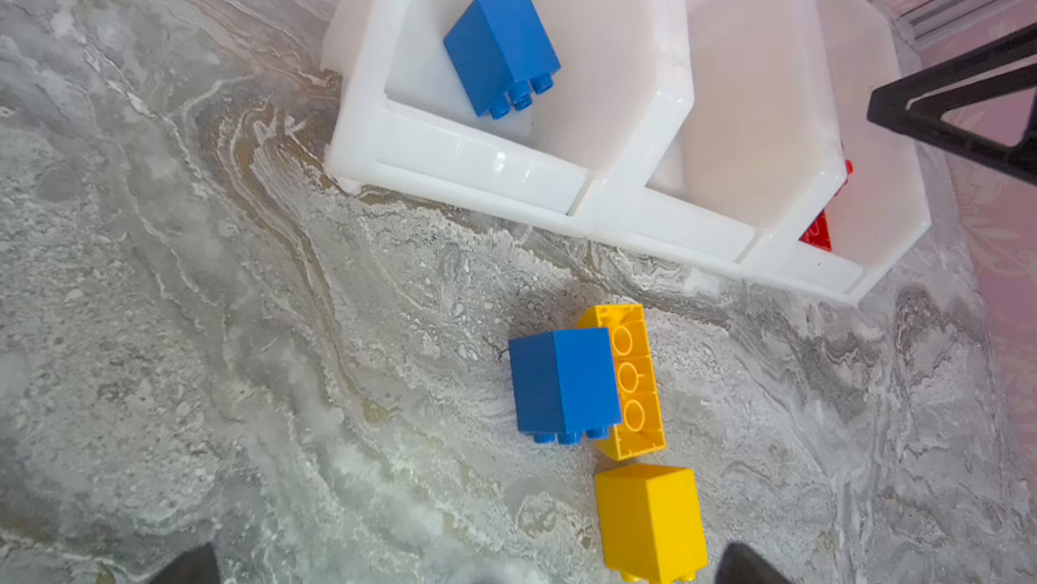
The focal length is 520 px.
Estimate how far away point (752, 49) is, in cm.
29.9
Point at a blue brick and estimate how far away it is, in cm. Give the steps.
Location: (567, 396)
Edges: (515, 395), (615, 379)
Span in the image = √((615 - 515)² + (395 - 379)²) = 101 px
True span ≈ 4.3 cm
Distance from the camera = focal length × true span / span in the image = 520 × 4.3 / 101 = 22.1 cm
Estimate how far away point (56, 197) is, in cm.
15.8
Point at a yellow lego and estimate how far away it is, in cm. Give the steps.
Location: (648, 505)
Edges: (601, 535), (700, 519)
Span in the image = √((700 - 601)² + (535 - 519)²) = 100 px
True span ≈ 4.3 cm
Distance from the camera = focal length × true span / span in the image = 520 × 4.3 / 100 = 22.4 cm
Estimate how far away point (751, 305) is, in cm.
34.0
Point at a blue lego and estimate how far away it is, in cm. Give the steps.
Location: (500, 49)
Edges: (457, 72), (545, 32)
Span in the image = √((545 - 457)² + (72 - 32)²) = 97 px
True span ≈ 4.3 cm
Distance from the camera = focal length × true span / span in the image = 520 × 4.3 / 97 = 23.1 cm
